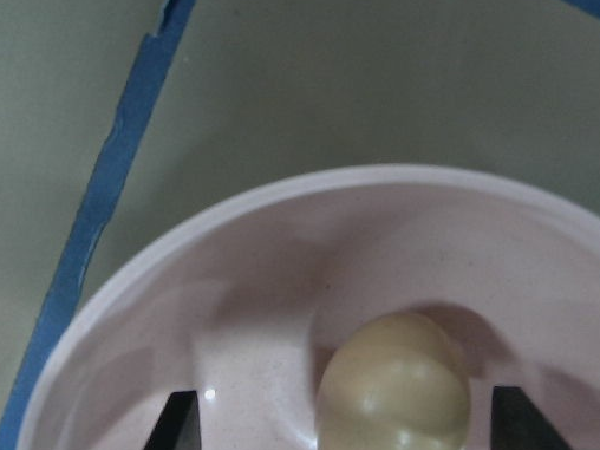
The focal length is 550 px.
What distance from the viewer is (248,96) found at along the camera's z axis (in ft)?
0.53

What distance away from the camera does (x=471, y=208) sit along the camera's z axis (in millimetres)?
155

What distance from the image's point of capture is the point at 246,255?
6.32 inches

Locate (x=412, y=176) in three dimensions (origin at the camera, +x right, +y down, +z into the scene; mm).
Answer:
(32, -14, 157)

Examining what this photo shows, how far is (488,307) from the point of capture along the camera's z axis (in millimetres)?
166

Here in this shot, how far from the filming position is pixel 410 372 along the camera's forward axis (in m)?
0.15

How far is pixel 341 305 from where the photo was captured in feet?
0.56

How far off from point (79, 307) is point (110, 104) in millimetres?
65

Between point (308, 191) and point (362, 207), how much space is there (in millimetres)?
16

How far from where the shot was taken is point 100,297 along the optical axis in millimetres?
166

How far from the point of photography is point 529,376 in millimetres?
169

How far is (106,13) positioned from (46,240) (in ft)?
0.23

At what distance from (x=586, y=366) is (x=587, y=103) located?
7.8cm

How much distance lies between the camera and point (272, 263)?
163mm

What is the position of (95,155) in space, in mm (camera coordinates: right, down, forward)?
(-62, -21, 164)

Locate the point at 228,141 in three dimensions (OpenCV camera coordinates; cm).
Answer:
(-2.2, -2.5, 16.4)

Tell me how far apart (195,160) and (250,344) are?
0.195ft

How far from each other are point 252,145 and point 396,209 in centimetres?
4.7
